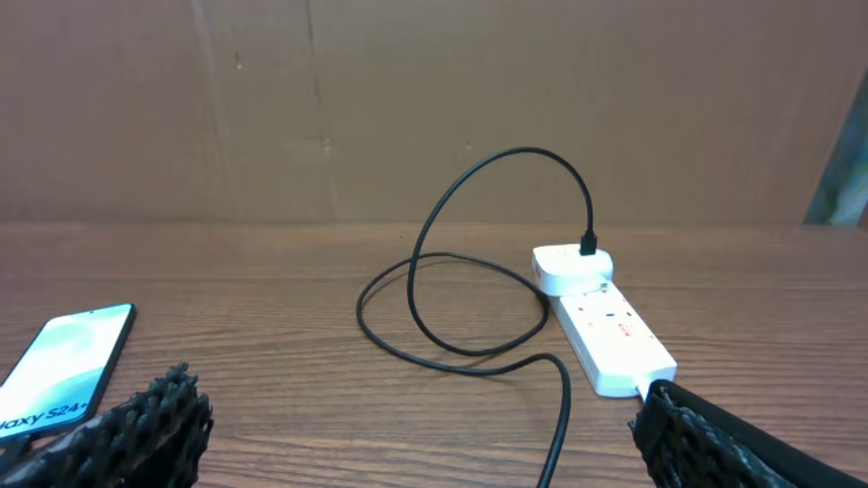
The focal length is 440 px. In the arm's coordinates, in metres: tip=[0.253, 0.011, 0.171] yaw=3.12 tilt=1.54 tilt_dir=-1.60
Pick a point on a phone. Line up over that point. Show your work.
Phone: at (52, 388)
Where the gripper would land: below the image
Offset right in the image ≈ -0.300 m
Offset up in the image ≈ 0.185 m
Image right, in the arm's axes = (cos(yaw), sin(yaw)) = (cos(3.12), sin(3.12)) = (-1.000, 0.022)
Image up, in the arm's axes = (-sin(yaw), cos(yaw)) = (-0.022, -1.000)
Move = offset right × image right + offset up × image up = -0.300 × (-1.000, 0.022) + 0.185 × (-0.022, -1.000) = (0.296, -0.192) m
Target = tip + move = (0.253, 0.011) + (0.296, -0.192) = (0.549, -0.181) m
Length of the move = √(0.296² + (-0.192)²) = 0.353 m
Lined up already (within 0.02 m)? 0.353 ≥ 0.02, so no
